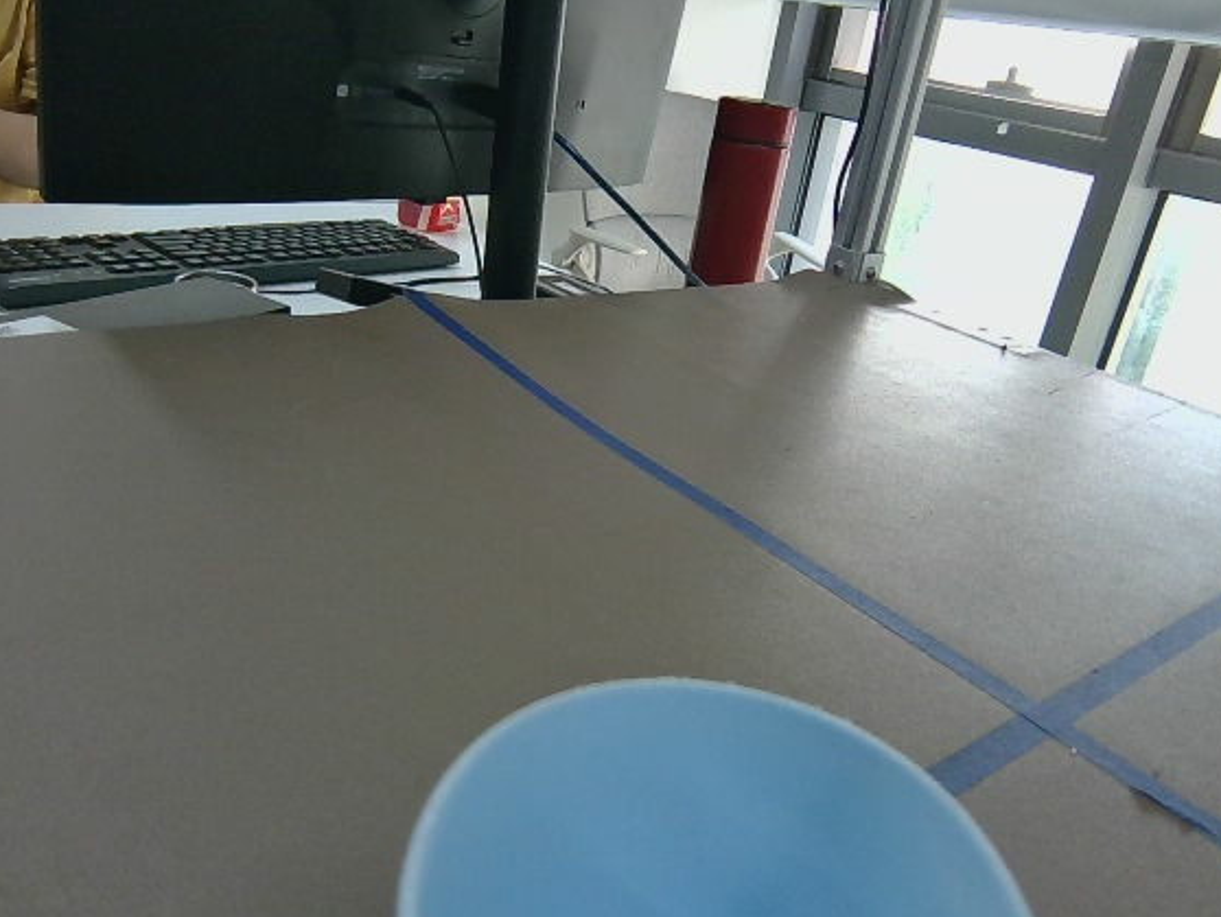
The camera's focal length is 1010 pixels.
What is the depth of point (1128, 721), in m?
0.313
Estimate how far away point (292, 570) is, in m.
0.326
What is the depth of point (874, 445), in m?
0.499
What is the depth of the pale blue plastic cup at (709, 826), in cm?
17.5
